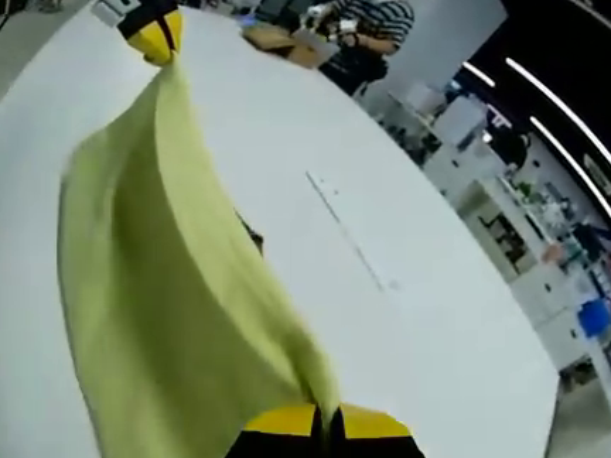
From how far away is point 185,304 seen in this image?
15.0 cm

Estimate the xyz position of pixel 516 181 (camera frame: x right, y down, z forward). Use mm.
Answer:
(3822, -995, 4479)

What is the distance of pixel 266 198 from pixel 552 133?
635.8 cm

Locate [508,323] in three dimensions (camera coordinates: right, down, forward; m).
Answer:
(0.505, 0.221, 0.597)

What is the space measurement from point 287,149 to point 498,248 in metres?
4.639

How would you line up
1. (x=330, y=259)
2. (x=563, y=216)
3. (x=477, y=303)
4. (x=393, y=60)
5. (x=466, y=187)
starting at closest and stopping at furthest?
1. (x=330, y=259)
2. (x=477, y=303)
3. (x=466, y=187)
4. (x=393, y=60)
5. (x=563, y=216)

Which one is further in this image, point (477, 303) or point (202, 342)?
point (477, 303)

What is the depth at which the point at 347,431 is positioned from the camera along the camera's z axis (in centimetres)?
7.9

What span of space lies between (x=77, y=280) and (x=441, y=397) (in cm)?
43.5

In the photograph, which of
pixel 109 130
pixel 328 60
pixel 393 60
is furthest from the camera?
pixel 393 60

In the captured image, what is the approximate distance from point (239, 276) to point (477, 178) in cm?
230.8

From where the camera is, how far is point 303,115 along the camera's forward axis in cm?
74.6

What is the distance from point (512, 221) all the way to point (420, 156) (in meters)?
1.190

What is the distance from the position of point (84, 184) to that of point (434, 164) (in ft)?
7.727

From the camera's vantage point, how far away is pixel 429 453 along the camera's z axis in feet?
0.837

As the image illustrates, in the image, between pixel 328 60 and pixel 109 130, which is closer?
pixel 109 130

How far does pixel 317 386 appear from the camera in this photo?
0.356 feet

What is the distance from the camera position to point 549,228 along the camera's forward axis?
420.7 cm

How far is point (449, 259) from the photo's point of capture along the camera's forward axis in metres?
0.622

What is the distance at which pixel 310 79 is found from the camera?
43.35 inches

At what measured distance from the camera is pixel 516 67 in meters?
3.550

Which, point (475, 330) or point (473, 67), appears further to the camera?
point (473, 67)

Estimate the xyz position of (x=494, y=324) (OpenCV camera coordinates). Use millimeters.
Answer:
(419, 202, 547)
